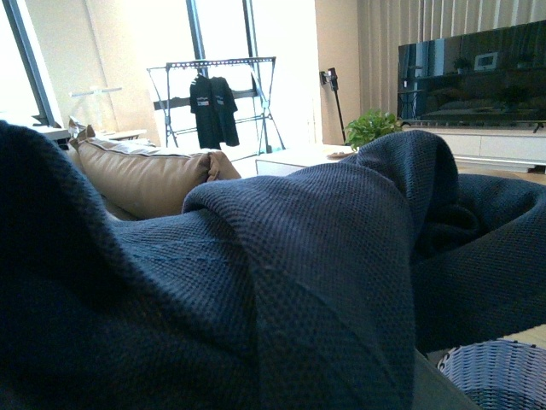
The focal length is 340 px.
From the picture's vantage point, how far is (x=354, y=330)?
0.08 m

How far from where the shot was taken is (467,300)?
0.09 meters

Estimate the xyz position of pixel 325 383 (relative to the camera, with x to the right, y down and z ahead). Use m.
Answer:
(0.011, 0.038, 0.074)

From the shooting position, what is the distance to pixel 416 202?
9.0 cm

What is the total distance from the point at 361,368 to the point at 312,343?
0.01 m

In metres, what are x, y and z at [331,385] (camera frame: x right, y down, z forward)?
(0.013, 0.038, 0.074)

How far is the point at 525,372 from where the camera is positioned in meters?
0.74

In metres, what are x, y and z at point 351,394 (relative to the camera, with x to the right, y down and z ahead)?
(0.017, 0.040, 0.074)

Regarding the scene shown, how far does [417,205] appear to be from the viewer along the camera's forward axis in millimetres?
90

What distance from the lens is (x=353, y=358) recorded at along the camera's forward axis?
77 mm

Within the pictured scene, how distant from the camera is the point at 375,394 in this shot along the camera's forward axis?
7.7 centimetres

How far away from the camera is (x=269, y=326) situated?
7.6 centimetres

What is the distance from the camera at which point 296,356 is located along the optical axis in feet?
0.24
